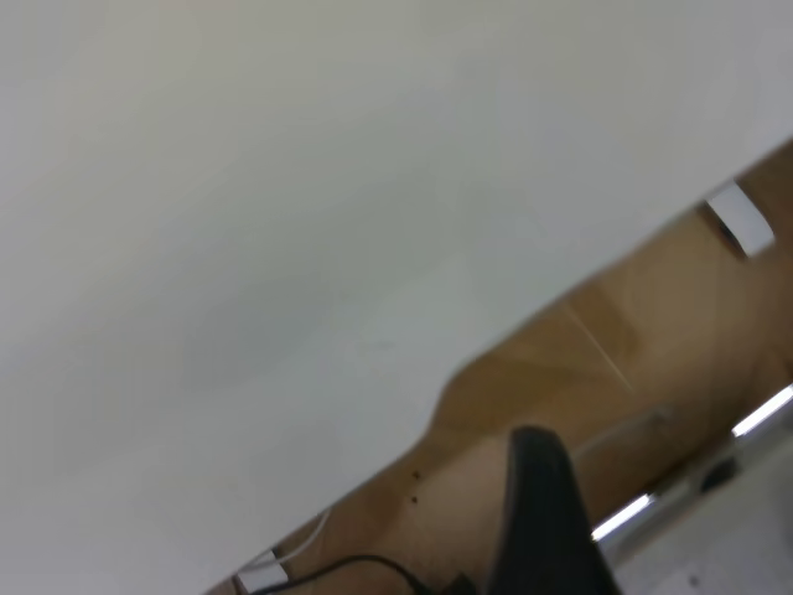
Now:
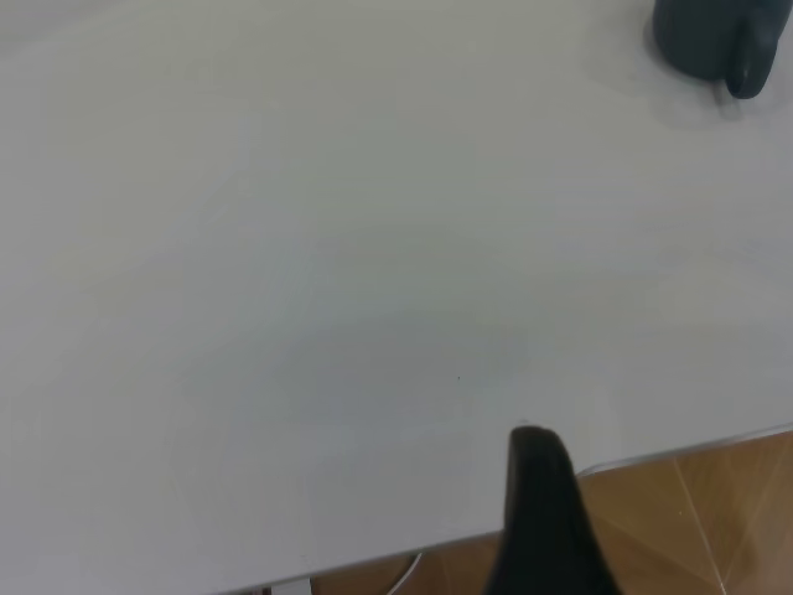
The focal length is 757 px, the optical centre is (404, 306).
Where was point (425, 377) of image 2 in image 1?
[271, 336]
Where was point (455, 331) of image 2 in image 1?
[284, 277]
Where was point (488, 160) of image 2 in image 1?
[252, 77]
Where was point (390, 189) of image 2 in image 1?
[158, 144]
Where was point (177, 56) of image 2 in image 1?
out of view
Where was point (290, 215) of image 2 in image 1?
[57, 212]
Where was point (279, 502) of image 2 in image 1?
[168, 521]
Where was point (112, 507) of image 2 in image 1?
out of view
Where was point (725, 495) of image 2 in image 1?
[595, 290]
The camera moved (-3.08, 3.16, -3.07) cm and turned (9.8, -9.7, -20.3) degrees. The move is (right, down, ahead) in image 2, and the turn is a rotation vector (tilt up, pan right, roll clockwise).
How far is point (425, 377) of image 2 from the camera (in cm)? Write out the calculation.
In image 1: (271, 336)
Lens distortion: small
With the camera's turn undone = (271, 336) rotated by (-9.8, 9.7, 20.3) degrees = (372, 438)
Parallax in y = 438 - 377 = 61 px
Pixels from centre = 438 - 306 = 132 px
Depth = (focal length * move down - pixels from centre * move ahead) / parallax = (757 * 3.16 - 132 * (-3.07)) / 61 = (2392.12 - (-405.24)) / 61 = 2797.36 / 61 = 45.9 cm
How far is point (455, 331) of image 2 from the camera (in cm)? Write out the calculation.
In image 1: (284, 277)
Lens distortion: small
With the camera's turn undone = (284, 277) rotated by (-9.8, 9.7, 20.3) degrees = (405, 387)
Parallax in y = 387 - 331 = 56 px
Pixels from centre = 387 - 306 = 81 px
Depth = (focal length * move down - pixels from centre * move ahead) / parallax = (757 * 3.16 - 81 * (-3.07)) / 56 = (2392.12 - (-248.67)) / 56 = 2640.79 / 56 = 47.2 cm
